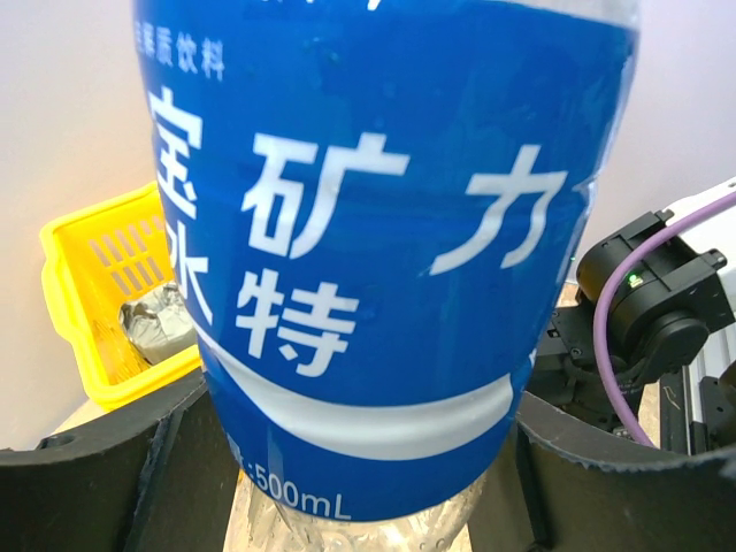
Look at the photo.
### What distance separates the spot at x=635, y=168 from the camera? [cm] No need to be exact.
About 62 centimeters

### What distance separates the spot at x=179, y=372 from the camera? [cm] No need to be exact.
About 33 centimeters

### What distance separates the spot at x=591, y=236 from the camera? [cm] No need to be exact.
About 71 centimeters

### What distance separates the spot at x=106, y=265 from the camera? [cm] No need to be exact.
About 56 centimeters

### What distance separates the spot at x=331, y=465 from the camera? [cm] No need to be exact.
About 7 centimeters

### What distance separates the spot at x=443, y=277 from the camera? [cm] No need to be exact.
About 5 centimeters

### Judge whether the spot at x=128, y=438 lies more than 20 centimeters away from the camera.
No

